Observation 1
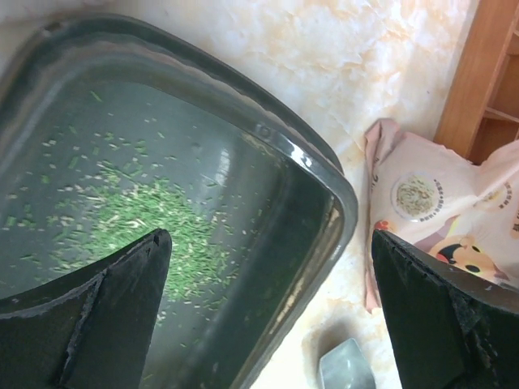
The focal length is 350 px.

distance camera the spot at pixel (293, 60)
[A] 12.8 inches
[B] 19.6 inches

[A] 12.8 inches

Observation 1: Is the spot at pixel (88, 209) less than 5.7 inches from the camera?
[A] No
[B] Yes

[A] No

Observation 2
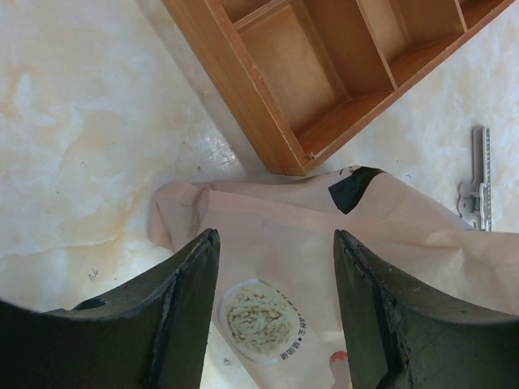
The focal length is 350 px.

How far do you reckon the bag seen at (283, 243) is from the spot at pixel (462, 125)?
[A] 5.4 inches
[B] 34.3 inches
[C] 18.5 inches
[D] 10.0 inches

[D] 10.0 inches

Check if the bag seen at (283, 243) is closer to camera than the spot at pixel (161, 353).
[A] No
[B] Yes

[A] No

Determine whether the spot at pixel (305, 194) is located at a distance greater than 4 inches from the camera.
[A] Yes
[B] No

[A] Yes

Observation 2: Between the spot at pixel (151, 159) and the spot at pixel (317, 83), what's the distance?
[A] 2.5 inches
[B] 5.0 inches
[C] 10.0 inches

[B] 5.0 inches

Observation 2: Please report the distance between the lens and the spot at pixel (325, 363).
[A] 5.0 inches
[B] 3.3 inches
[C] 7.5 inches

[C] 7.5 inches

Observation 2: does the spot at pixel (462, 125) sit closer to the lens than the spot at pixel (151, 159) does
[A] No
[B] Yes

[A] No

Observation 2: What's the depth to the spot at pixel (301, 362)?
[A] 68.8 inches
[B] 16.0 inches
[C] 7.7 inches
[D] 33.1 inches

[C] 7.7 inches

